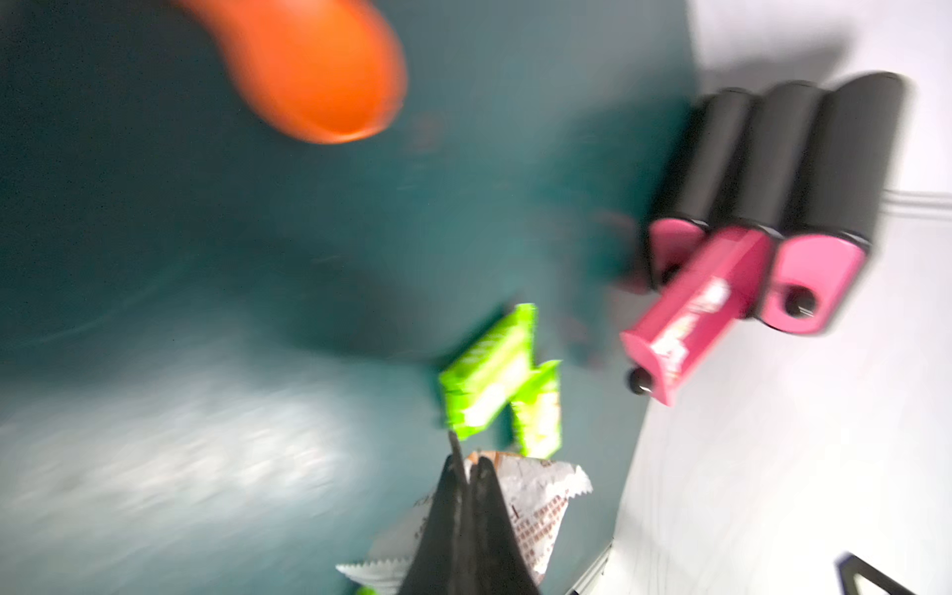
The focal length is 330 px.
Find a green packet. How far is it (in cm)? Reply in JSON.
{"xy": [481, 381], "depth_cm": 19.7}
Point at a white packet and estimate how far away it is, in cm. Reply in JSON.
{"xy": [540, 484], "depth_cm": 10.1}
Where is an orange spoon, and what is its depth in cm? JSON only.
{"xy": [312, 54], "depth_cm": 9.8}
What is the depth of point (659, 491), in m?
0.679
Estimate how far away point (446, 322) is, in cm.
18.6
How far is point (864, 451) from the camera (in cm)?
53.2
